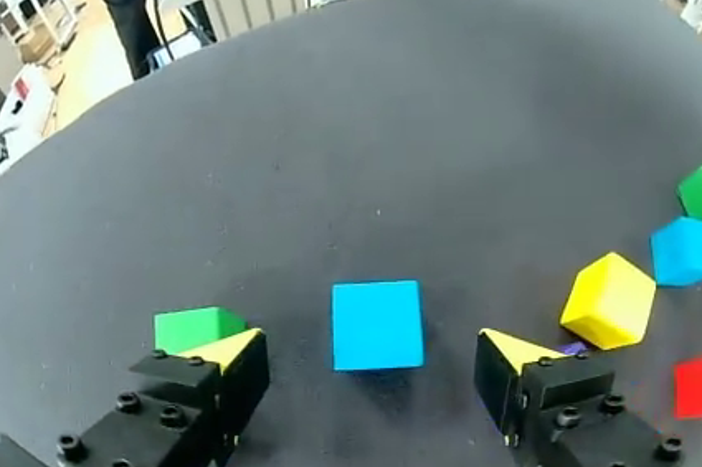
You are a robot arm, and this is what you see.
[INFO] d(the blue cube near (379, 337), the green cube near (180, 330)) (millimeters): 73
[INFO] the blue cube near (379, 337) physical width (millimeters): 29
